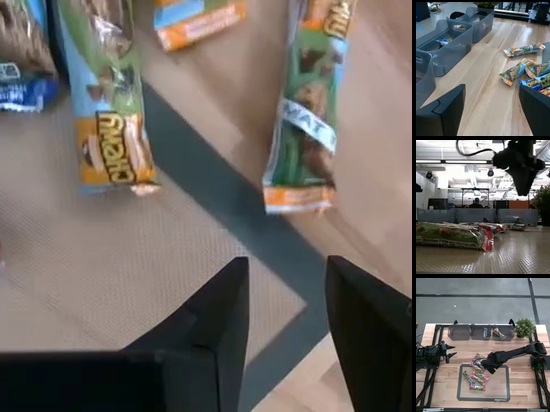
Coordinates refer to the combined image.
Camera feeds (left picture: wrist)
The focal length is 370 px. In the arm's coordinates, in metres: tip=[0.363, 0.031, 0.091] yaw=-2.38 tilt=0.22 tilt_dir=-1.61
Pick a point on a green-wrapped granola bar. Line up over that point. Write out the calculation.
Green-wrapped granola bar: at (303, 126)
Where the gripper would land: (240, 205)
Gap right in the picture ≈ 0.029 m
Gap up in the picture ≈ 0.042 m
Picture right, in the arm's axes = (cos(yaw), sin(yaw)) = (cos(-2.38), sin(-2.38)) = (-0.724, -0.690)
Picture up, in the arm's axes = (-sin(yaw), cos(yaw)) = (0.690, -0.724)
Move = gap right · picture right + gap up · picture up = 0.029 · (-0.724, -0.690) + 0.042 · (0.690, -0.724) = (0.008, -0.050) m
Goal = tip + move = (0.363, 0.031) + (0.008, -0.050) = (0.371, -0.019) m
Distance to move = √(0.008² + (-0.050)²) = 0.051 m
Lined up to begin with (within 0.02 m)? 0.051 ≥ 0.02, so no
